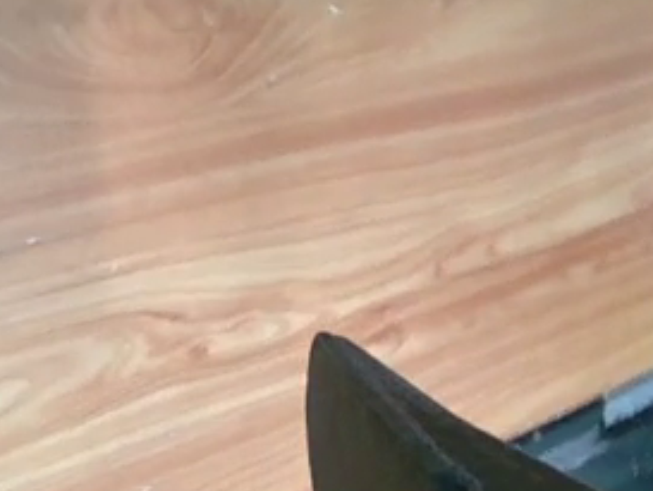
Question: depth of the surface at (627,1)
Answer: 14.7 inches

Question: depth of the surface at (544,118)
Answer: 14.1 inches

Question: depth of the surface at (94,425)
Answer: 10.5 inches

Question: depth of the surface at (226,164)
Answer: 10.9 inches

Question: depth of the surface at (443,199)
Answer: 13.3 inches

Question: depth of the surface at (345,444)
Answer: 5.0 inches

